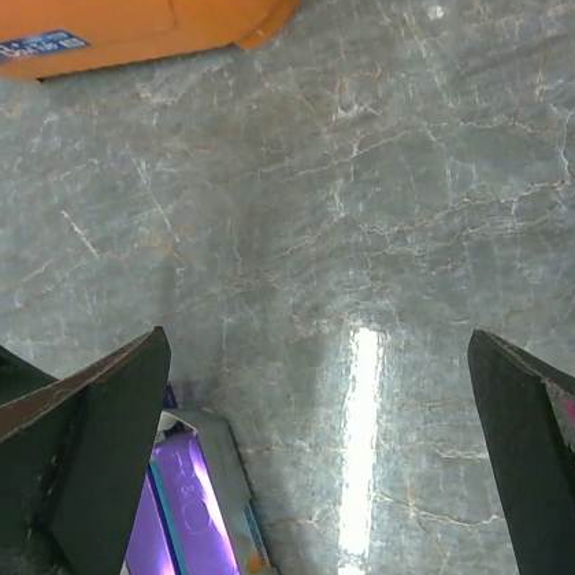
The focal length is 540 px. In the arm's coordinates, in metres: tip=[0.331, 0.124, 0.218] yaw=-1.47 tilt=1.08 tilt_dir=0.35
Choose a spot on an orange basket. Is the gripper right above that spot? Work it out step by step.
Orange basket: pixel (96, 2)
Spot straight below the gripper: (458, 348)
Offset right in the image ≈ -0.196 m
Offset up in the image ≈ 0.220 m
Image right, in the arm's axes = (cos(yaw), sin(yaw)) = (cos(-1.47), sin(-1.47)) = (0.101, -0.995)
Image up, in the arm's axes = (-sin(yaw), cos(yaw)) = (0.995, 0.101)
Move = offset right * image right + offset up * image up = -0.196 * (0.101, -0.995) + 0.220 * (0.995, 0.101) = (0.199, 0.217) m
Target = tip + move = (0.331, 0.124) + (0.199, 0.217) = (0.530, 0.341) m
Distance to move = sqrt(0.199^2 + 0.217^2) = 0.294 m
Lined up (within 0.02 m)? 0.294 >= 0.02, so no
